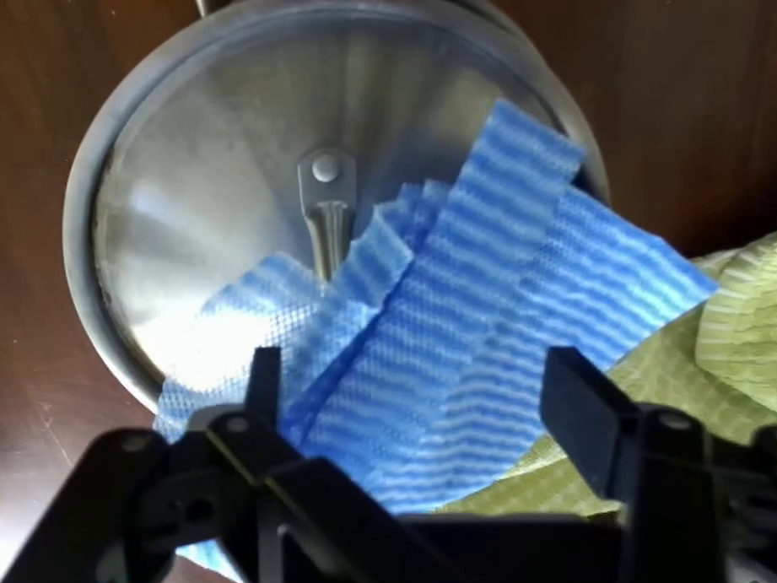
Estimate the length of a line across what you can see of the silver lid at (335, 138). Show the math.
Actual size ≈ 17.0 cm
Edge pixels: (65, 264), (531, 47)
Size in pixels = √((531 - 65)² + (264 - 47)²) = 514 px
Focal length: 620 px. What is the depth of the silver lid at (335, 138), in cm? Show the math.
Distance = focal length × actual size / size in pixels = 620 × 17.0 / 514 = 20.5 cm
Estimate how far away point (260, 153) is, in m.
0.199
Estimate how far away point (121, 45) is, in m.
0.271
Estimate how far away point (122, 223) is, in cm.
22.0
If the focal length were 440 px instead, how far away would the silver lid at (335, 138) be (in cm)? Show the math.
Distance = focal length × actual size / size in pixels = 440 × 17.0 / 514 = 14.6 cm
